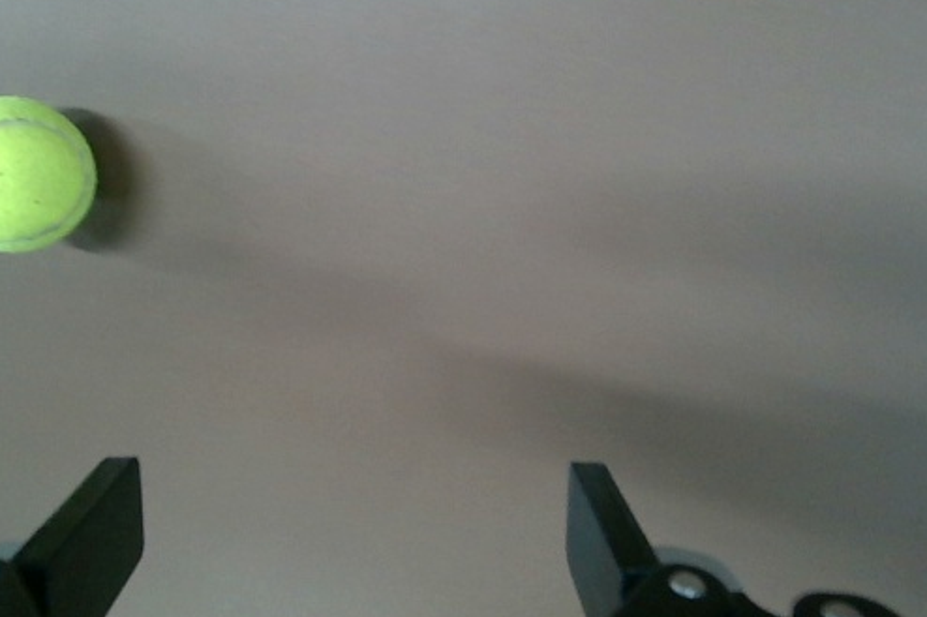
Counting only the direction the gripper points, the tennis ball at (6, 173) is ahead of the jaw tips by 13 cm.
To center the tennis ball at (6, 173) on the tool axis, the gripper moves 15 cm to the left and 6 cm up.
